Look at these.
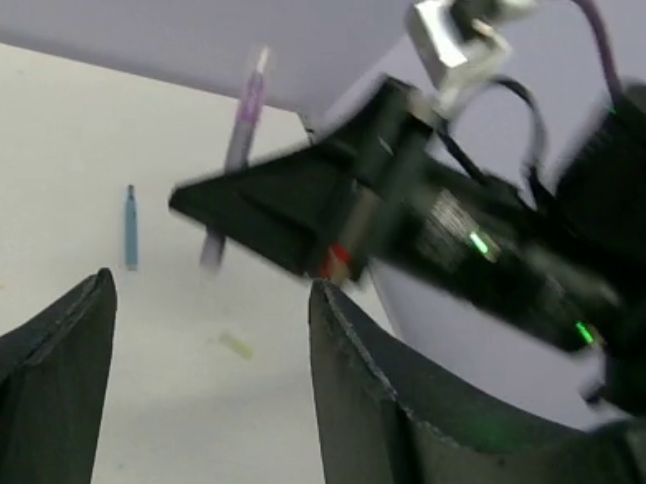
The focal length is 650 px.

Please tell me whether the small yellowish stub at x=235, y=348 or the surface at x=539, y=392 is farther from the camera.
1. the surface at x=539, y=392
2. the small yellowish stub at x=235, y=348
1
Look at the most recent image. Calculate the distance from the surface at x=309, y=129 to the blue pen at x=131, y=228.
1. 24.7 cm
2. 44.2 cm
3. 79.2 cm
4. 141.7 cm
2
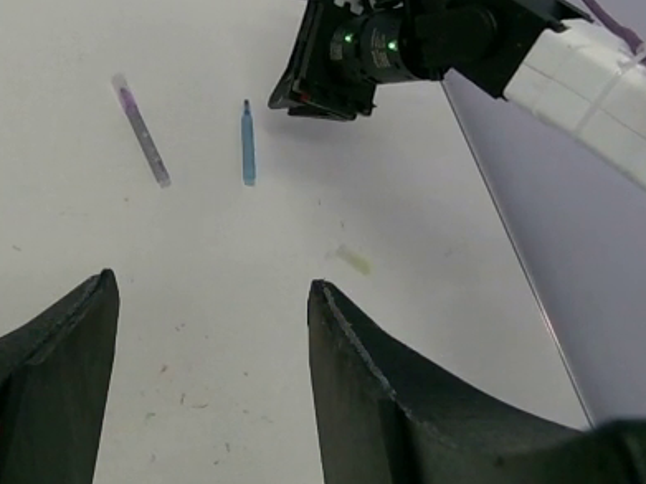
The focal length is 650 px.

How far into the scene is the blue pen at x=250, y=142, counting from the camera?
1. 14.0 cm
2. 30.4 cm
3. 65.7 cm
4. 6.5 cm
3
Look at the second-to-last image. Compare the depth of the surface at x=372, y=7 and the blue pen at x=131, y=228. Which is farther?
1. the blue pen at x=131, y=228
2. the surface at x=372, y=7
2
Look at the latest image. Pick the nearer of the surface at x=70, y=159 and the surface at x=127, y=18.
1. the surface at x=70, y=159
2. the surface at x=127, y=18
1
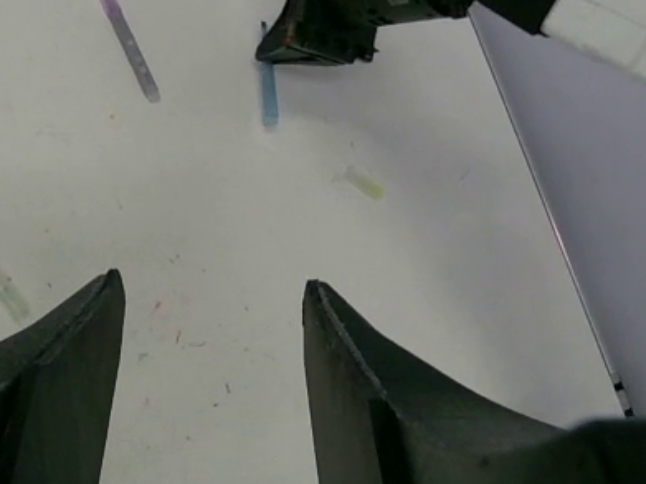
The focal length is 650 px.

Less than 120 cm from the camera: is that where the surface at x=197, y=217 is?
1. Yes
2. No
1
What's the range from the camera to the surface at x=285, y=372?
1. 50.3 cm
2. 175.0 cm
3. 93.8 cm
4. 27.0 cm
1
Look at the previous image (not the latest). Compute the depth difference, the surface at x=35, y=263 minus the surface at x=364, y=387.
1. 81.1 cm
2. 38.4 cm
2
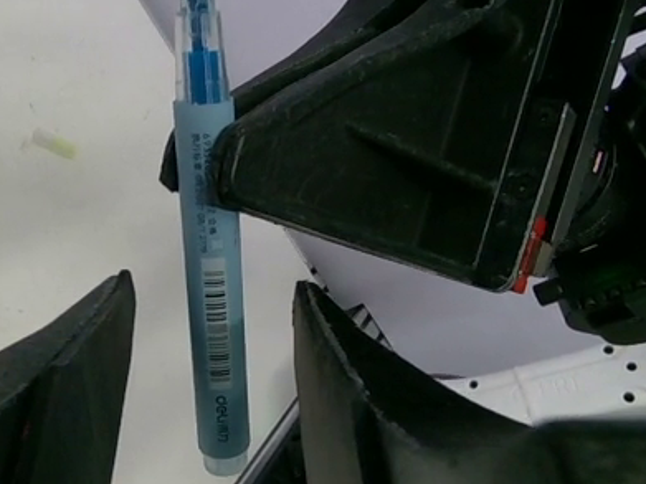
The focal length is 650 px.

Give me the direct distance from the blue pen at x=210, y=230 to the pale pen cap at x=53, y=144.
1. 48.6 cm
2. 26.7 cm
1
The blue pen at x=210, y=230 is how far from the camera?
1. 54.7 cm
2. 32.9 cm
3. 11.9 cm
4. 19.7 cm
3
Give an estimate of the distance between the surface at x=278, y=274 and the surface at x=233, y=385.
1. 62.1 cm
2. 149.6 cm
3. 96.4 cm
1
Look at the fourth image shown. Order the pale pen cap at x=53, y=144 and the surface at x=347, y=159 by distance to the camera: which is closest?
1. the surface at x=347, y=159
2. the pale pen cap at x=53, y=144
1
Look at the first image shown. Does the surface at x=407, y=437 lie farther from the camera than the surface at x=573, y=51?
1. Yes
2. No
2
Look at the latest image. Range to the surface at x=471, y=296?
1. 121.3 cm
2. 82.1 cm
2
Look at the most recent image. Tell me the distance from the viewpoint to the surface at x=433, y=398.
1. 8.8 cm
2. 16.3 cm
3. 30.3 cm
1
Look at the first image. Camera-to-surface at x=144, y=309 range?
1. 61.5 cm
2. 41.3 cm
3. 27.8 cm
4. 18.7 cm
1
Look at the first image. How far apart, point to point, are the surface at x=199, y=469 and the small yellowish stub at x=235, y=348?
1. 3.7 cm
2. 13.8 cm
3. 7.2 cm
2
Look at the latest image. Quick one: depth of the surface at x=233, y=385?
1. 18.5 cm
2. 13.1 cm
2
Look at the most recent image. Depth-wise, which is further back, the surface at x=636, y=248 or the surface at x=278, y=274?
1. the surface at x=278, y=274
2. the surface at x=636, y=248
1
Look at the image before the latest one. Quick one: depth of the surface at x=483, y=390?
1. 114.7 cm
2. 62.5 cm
2
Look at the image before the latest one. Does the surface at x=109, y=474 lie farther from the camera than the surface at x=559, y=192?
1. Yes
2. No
2
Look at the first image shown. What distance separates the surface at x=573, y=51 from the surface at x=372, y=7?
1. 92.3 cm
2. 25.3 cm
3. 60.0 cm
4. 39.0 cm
2
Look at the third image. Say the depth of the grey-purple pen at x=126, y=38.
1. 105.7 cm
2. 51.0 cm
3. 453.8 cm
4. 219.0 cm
2
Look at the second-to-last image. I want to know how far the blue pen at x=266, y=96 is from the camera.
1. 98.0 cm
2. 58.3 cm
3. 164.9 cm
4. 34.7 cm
2
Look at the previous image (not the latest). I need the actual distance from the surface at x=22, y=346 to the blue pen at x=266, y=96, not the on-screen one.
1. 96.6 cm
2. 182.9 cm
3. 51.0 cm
3
